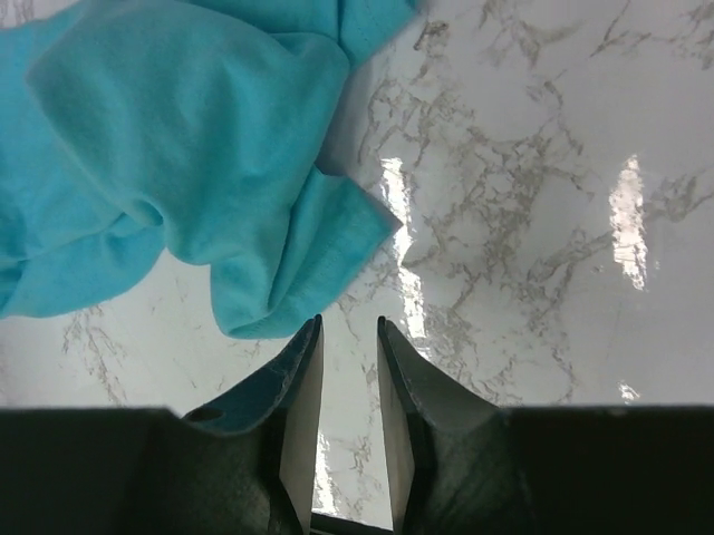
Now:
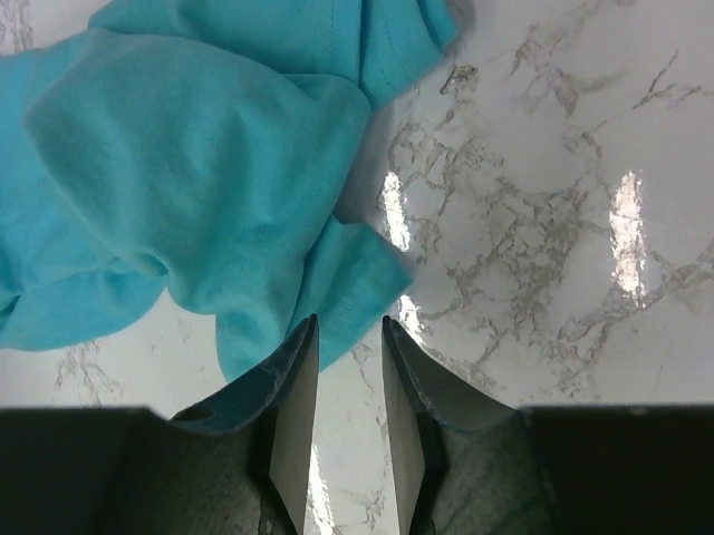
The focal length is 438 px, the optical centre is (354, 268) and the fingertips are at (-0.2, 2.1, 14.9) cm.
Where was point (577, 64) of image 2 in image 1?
[539, 16]
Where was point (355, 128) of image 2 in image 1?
[334, 84]
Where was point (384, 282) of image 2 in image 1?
[366, 232]
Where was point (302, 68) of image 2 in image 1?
[286, 27]
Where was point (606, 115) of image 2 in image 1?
[566, 64]
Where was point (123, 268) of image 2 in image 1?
[124, 229]
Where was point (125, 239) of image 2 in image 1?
[123, 187]
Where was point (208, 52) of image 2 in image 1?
[195, 12]
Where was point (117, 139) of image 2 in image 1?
[113, 94]
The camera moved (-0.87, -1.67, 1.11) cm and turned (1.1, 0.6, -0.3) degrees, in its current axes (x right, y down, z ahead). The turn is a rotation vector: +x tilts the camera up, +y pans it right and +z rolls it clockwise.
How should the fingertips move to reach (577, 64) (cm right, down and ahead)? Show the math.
Match in image 1: (539, 16)
Lens distortion: small
Corrected for the turn = (539, 16) rotated by (-1.1, -0.6, 0.3) degrees = (533, 29)
Disparity in x = 533 - 577 = -44 px
Pixels from centre = 533 - 354 = 179 px
Depth = (focal length · move right - pixels from centre · move ahead) / disparity = (438 · (-0.87) - 179 · 1.11) / (-44) = (-381.06 - 198.69) / (-44) = -579.75 / (-44) = 13.2 cm
Right of the camera ≈ 6.8 cm
Down from the camera ≈ -6.3 cm
From the fingertips = (right, down, depth) - fingertips = (6.8, -6.3, 13.2) - (-0.2, 2.1, 14.9) = (7.0, -8.4, -1.7) cm
Between the fingers? no
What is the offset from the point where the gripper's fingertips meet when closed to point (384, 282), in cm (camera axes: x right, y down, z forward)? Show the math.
Match in image 1: (366, 232)
Lens distortion: small
Corrected for the turn = (366, 232) rotated by (-1.1, -0.6, 0.3) degrees = (362, 241)
Disparity in y = 241 - 282 = -41 px
Pixels from centre = 241 - 268 = -27 px
Depth = (focal length · move down - pixels from centre · move ahead) / disparity = (438 · (-1.67) - (-27) · 1.11) / (-41) = (-731.46 - (-29.97)) / (-41) = -701.49 / (-41) = 17.1 cm
Right of the camera = (x - centre x) · depth / focal length = (384 - 354) · 17.1 / 438 = 1.2 cm
Down from the camera = (y - centre y) · depth / focal length = (282 - 268) · 17.1 / 438 = 0.5 cm
From the fingertips = (right, down, depth) - fingertips = (1.2, 0.5, 17.1) - (-0.2, 2.1, 14.9) = (1.4, -1.6, 2.2) cm
Between the fingers? no
